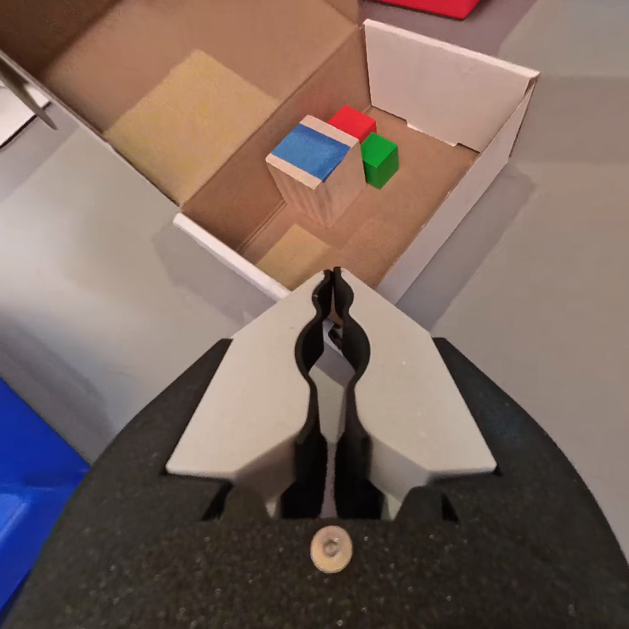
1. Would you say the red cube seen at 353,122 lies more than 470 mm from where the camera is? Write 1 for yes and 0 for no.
0
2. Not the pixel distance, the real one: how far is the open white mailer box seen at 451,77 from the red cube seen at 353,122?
57 mm
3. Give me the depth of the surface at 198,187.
179 mm
